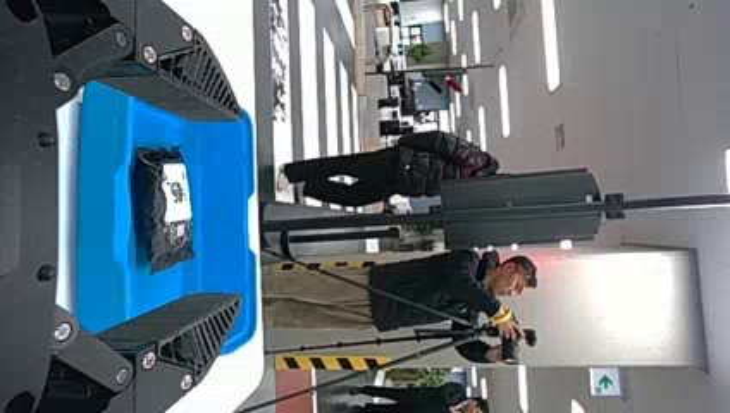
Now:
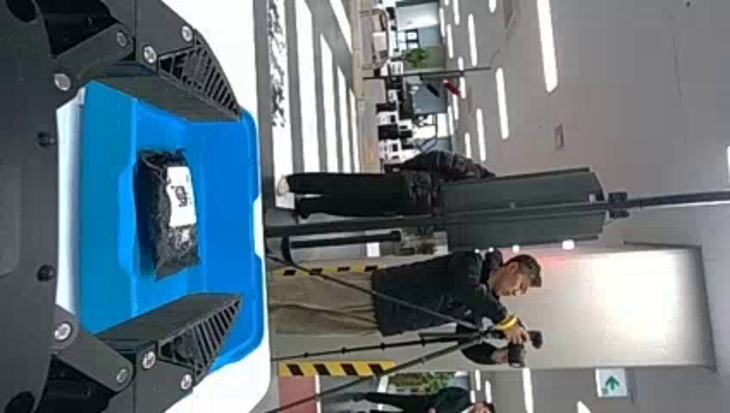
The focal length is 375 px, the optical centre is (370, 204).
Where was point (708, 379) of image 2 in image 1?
[701, 380]
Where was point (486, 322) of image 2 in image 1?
[481, 319]
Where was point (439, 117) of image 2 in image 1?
[441, 114]
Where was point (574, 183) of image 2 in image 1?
[571, 183]
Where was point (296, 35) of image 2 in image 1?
[299, 28]
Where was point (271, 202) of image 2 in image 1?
[270, 196]
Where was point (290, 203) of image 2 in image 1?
[289, 198]
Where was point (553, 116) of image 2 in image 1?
[554, 115]
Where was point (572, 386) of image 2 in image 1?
[566, 384]
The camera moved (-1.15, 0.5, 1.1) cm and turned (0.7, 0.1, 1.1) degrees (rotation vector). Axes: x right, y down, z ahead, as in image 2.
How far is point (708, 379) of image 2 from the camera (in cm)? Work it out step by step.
In image 1: (701, 380)
Lens distortion: small
Without the rotation = (701, 380) rotated by (-0.7, -0.1, -1.1) degrees = (705, 379)
Disparity in x = 705 − 708 = -3 px, too small to triangulate
Depth ≈ 226.1 cm
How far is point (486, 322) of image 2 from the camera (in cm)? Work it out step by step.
In image 1: (481, 319)
Lens distortion: small
Without the rotation = (481, 319) rotated by (-0.7, -0.1, -1.1) degrees = (483, 322)
Disparity in x = 483 − 486 = -3 px, too small to triangulate
Depth ≈ 192.4 cm
